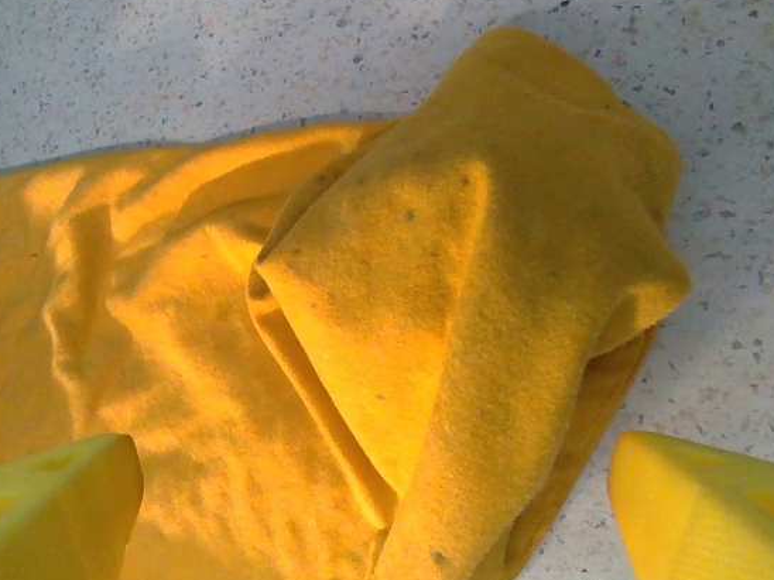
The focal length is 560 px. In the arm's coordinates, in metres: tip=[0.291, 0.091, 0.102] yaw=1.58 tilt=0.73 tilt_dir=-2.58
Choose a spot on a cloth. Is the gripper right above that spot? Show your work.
Cloth: pixel (365, 339)
Spot straight below the gripper: (439, 430)
Error right in the picture ≈ -0.025 m
Error up in the picture ≈ 0.020 m
Picture right, in the arm's axes = (cos(yaw), sin(yaw)) = (cos(1.58), sin(1.58)) = (-0.009, 1.000)
Picture up, in the arm's axes = (-sin(yaw), cos(yaw)) = (-1.000, -0.009)
Move = error right × picture right + error up × picture up = -0.025 × (-0.009, 1.000) + 0.020 × (-1.000, -0.009) = (-0.020, -0.025) m
Target = tip + move = (0.291, 0.091) + (-0.020, -0.025) = (0.271, 0.066) m
Length of the move = √((-0.020)² + (-0.025)²) = 0.032 m
Lined up (within 0.02 m)? 0.032 ≥ 0.02, so no
